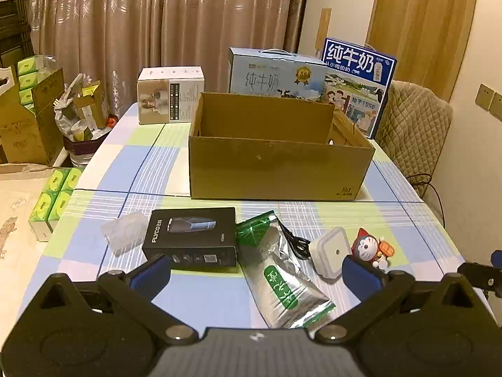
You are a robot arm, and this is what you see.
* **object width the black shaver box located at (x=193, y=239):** 91 millimeters
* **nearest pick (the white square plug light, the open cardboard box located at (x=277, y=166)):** the white square plug light
